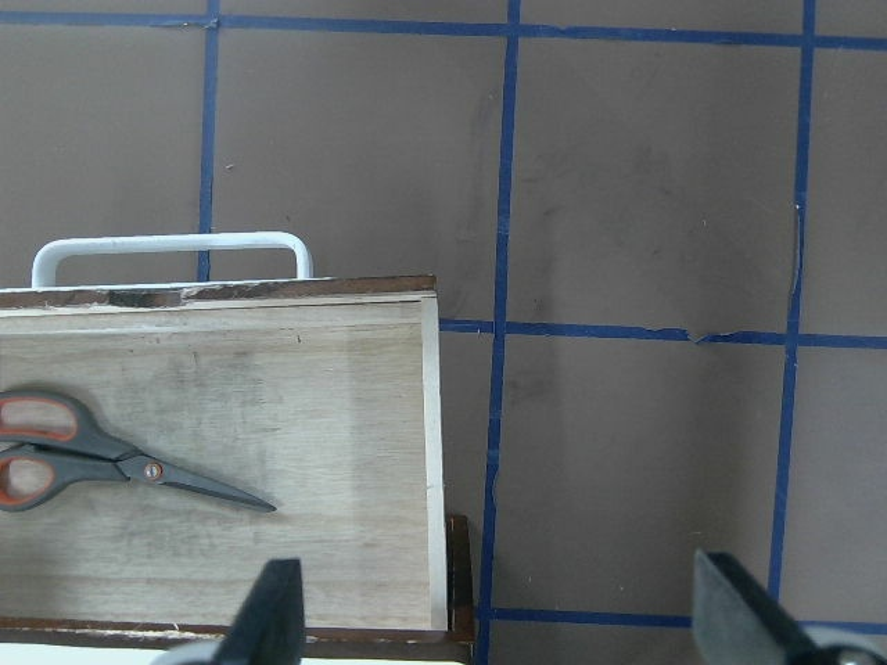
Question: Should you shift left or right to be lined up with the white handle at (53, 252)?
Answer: left

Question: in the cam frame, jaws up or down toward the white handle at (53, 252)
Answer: up

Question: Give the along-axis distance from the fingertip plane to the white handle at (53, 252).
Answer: roughly 22.7 cm

